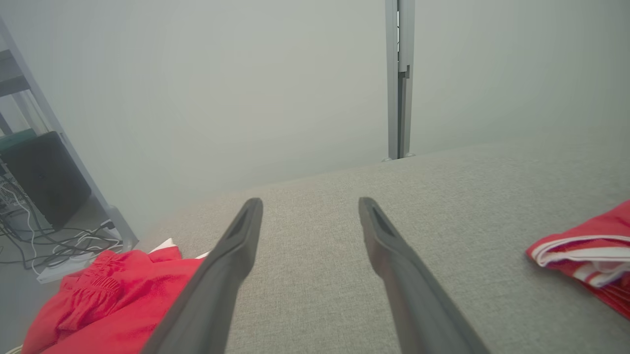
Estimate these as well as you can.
depth of the jersey at [585, 250]: 18cm
depth reading for the spot at [106, 224]: 105cm
the jersey at [585, 250] distance from the spot at [106, 224]: 144cm
depth of the spot at [318, 293]: 22cm
farther one between the spot at [122, 30] and the spot at [100, 151]: The spot at [100, 151]
the spot at [72, 118] camera range: 66cm
